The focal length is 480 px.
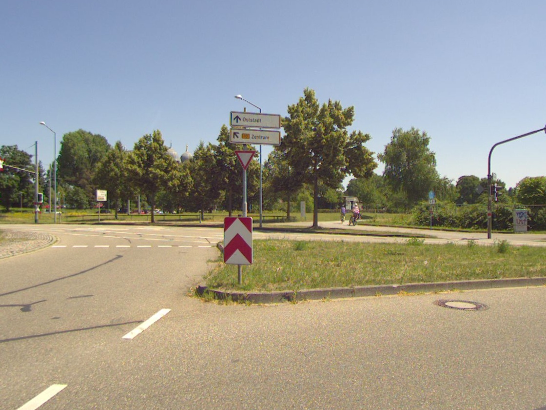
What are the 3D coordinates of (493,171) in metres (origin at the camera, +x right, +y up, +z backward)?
(13.32, 1.97, -29.95)

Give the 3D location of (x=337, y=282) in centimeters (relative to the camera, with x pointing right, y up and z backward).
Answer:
(108, -126, -820)

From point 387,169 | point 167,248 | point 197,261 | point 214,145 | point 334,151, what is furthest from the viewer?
point 387,169

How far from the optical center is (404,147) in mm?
61576

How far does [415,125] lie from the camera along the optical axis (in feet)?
203

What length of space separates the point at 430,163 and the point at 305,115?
32.1m

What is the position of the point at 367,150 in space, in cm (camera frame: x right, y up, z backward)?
(743, 414, -3831)

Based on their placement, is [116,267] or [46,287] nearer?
[46,287]

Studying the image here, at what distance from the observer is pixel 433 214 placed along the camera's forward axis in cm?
4264

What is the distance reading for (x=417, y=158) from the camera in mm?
61124

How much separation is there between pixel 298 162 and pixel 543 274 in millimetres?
29028

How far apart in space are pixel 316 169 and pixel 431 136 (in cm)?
3095

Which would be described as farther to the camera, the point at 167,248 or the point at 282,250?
the point at 167,248

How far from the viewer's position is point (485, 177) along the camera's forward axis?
2938 centimetres

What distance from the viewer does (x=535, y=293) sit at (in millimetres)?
8380

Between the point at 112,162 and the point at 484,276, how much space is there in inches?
2180

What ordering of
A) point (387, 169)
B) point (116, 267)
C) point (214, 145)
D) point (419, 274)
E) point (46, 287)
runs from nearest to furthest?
point (46, 287)
point (419, 274)
point (116, 267)
point (214, 145)
point (387, 169)

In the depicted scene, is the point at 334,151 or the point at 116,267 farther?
the point at 334,151

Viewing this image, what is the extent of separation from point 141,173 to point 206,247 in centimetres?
3444

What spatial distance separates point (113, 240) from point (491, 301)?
14.1m

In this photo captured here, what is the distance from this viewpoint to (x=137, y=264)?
36.9 ft

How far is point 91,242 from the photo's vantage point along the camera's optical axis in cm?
1682

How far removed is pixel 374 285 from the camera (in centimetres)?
830
